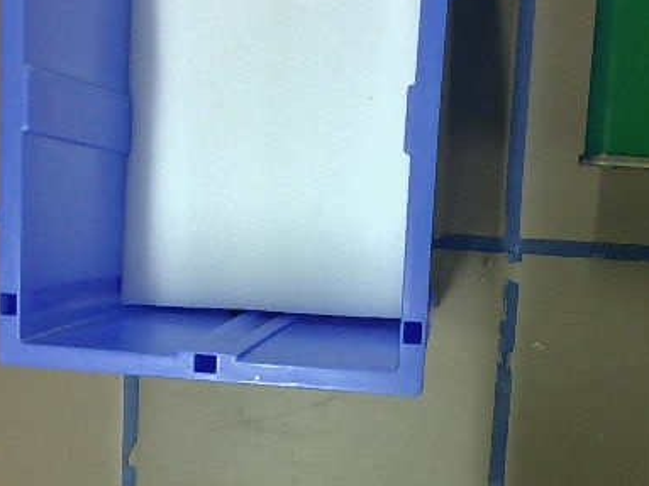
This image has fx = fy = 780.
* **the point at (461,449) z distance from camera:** 484 mm
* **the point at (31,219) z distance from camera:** 389 mm
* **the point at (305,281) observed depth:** 463 mm
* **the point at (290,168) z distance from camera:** 465 mm
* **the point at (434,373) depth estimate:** 485 mm
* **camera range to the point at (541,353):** 473 mm
